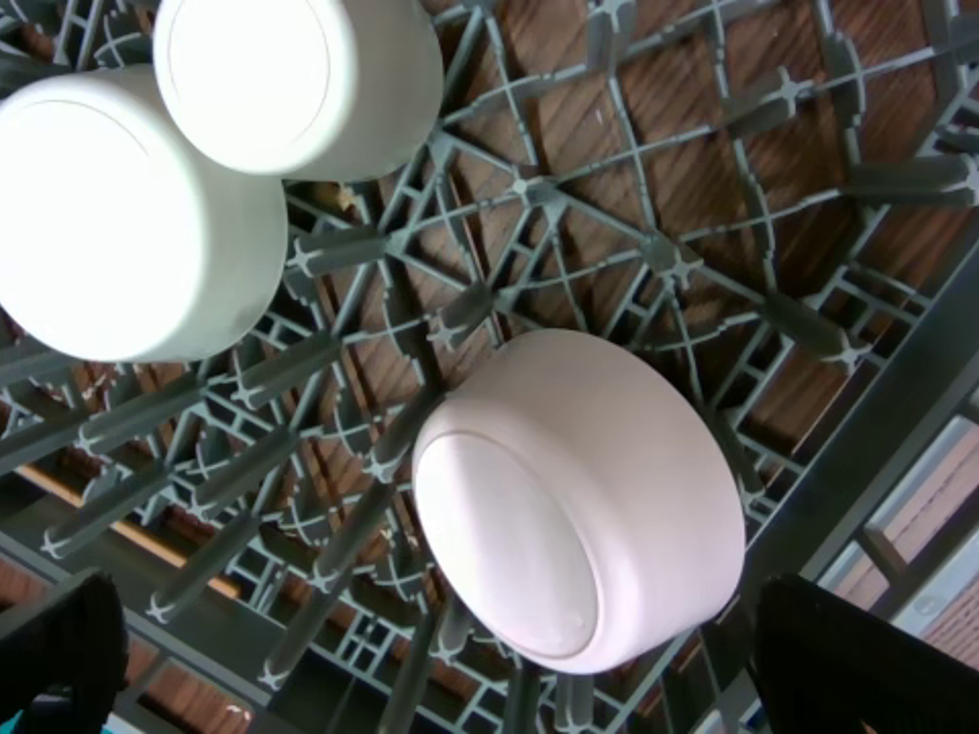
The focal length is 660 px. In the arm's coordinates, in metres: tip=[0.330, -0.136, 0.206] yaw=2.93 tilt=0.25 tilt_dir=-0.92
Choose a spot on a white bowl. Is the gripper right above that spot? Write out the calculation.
White bowl: pixel (131, 237)
Going straight down, the gripper lands at: (514, 372)
Error right in the image ≈ -0.128 m
Error up in the image ≈ 0.041 m
Image right, in the arm's axes = (cos(yaw), sin(yaw)) = (cos(2.93), sin(2.93)) = (-0.978, 0.210)
Image up, in the arm's axes = (-sin(yaw), cos(yaw)) = (-0.210, -0.978)
Move = error right × image right + error up × image up = -0.128 × (-0.978, 0.210) + 0.041 × (-0.210, -0.978) = (0.117, -0.067) m
Goal = tip + move = (0.330, -0.136) + (0.117, -0.067) = (0.447, -0.203) m
Distance to move = √(0.117² + (-0.067)²) = 0.135 m
Lined up (within 0.02 m)? 0.135 ≥ 0.02, so no
